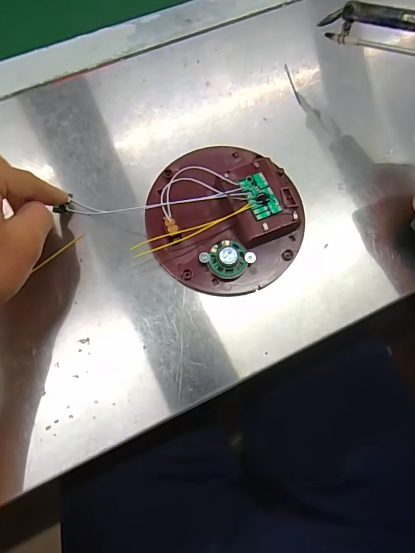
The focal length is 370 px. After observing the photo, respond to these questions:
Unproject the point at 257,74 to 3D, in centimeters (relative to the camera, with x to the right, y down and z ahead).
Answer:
(4.6, -18.5, 33.9)

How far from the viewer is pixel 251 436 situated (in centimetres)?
40.9

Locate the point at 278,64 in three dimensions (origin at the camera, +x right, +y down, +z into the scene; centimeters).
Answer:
(6.5, -19.6, 34.3)

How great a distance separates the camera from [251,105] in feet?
1.075

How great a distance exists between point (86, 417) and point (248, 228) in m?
0.172

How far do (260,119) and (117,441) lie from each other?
281 mm

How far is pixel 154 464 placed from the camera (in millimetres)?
374

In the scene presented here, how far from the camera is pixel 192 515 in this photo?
350 millimetres

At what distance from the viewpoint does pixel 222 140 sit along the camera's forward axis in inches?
12.50

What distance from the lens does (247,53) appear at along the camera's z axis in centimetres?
34.8

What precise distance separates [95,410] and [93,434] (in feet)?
0.048

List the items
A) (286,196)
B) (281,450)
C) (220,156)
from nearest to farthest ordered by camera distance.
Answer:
(286,196)
(220,156)
(281,450)

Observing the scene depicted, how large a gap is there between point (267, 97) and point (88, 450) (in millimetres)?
317

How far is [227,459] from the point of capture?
39.4cm

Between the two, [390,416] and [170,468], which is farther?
[390,416]

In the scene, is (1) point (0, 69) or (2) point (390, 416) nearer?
(1) point (0, 69)

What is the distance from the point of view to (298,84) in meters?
0.337

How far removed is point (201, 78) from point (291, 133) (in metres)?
0.096

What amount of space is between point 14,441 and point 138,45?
1.142ft

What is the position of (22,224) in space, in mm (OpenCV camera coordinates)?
(-106, -30, 212)

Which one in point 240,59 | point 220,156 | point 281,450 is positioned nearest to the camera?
point 220,156

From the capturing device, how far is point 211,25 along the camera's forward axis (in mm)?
353

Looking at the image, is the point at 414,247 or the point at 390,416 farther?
the point at 390,416
